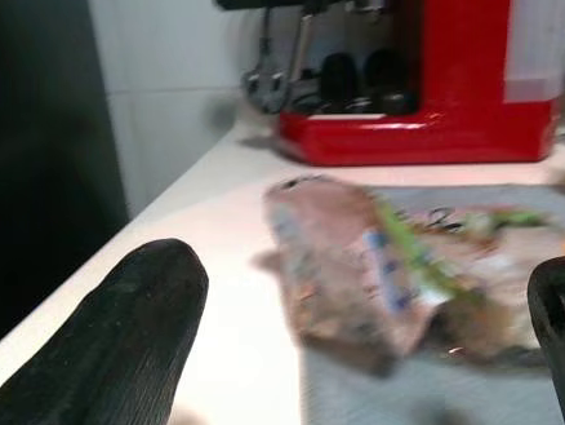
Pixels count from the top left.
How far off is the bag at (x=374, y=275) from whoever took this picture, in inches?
Maybe 6.6 inches.
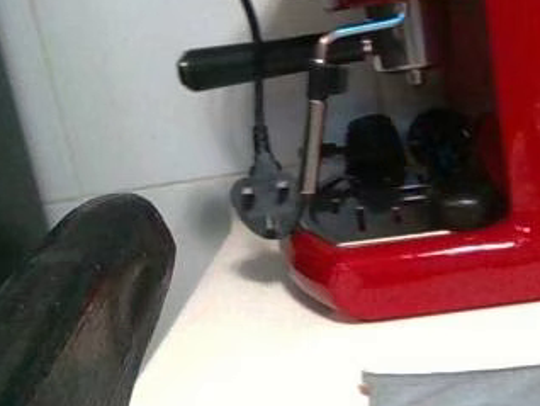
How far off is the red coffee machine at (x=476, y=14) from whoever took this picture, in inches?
Maybe 14.2 inches.
